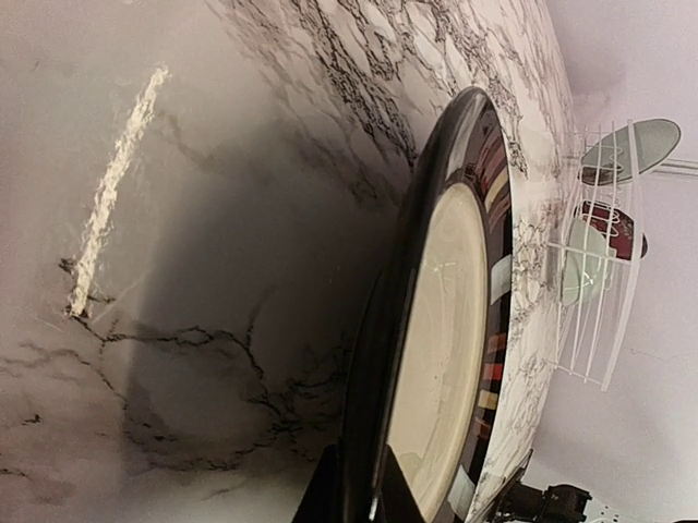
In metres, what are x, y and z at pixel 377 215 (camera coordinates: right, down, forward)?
(0.008, -0.020, 0.136)

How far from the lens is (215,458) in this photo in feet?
0.303

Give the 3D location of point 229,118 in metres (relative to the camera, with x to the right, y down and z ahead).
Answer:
(-0.032, -0.038, 0.084)

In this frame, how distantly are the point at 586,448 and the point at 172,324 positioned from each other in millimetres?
900

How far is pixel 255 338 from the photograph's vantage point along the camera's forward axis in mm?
100

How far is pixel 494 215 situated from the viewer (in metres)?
0.183

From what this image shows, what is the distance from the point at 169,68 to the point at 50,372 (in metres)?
0.072

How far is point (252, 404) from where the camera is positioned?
0.102 meters

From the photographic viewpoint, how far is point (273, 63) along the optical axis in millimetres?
91

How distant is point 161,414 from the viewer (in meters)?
0.079

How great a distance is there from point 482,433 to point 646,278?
748 mm

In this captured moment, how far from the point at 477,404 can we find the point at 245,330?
6.58 inches

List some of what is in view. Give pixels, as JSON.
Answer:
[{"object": "red plate", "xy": [616, 229]}]

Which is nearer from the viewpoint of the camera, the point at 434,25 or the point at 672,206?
the point at 434,25

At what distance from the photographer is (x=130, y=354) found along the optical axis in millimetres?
72

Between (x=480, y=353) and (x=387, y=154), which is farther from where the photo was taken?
(x=480, y=353)

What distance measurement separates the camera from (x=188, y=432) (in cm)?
8.5

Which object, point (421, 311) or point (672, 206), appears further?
point (672, 206)
